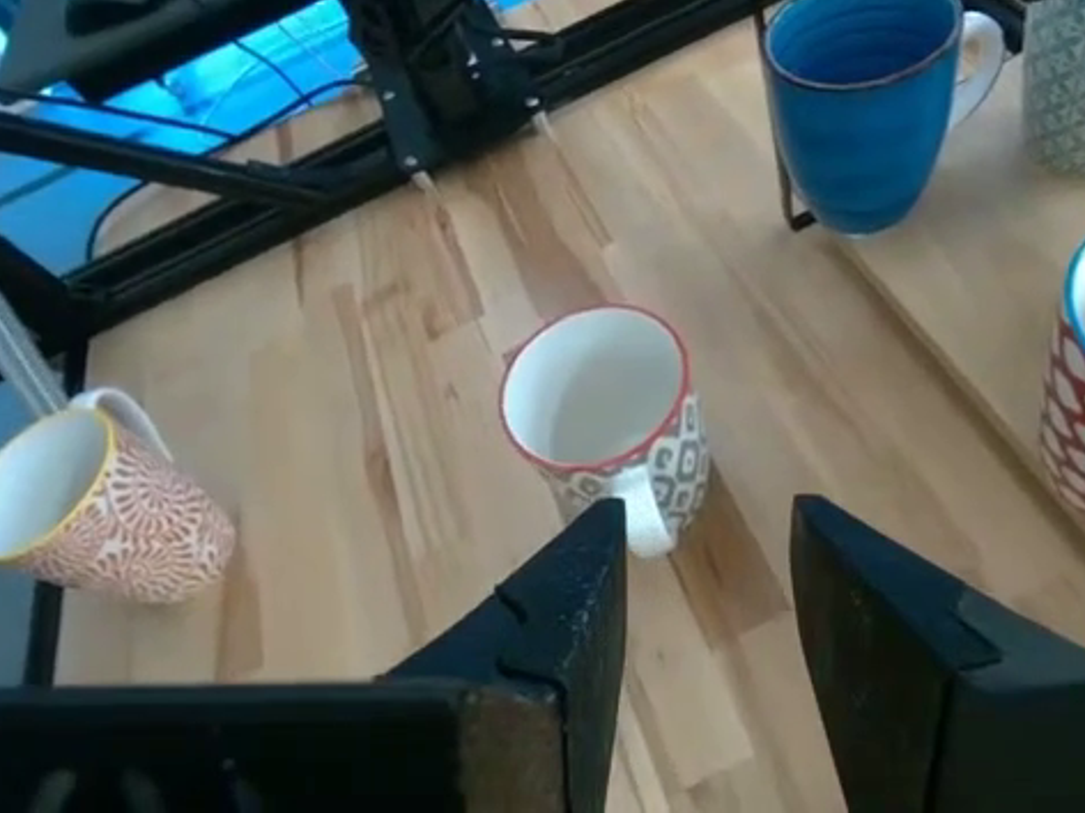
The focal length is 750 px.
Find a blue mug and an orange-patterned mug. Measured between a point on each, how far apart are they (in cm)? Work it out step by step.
Blue mug: pixel (865, 42), depth ≈ 37.0 cm
Orange-patterned mug: pixel (83, 513), depth ≈ 35.9 cm
Gap in the image plane ≈ 44.8 cm
Depth gap = 37.0 - 35.9 = 1.1 cm
Distance = √(gap in the image plane² + depth gap²) = √(44.8² + 1.1²) = 44.8 cm
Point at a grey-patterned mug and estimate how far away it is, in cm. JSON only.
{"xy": [598, 403], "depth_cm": 36.4}
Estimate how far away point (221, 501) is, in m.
0.477
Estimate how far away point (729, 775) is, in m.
0.320
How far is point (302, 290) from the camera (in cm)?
57.1
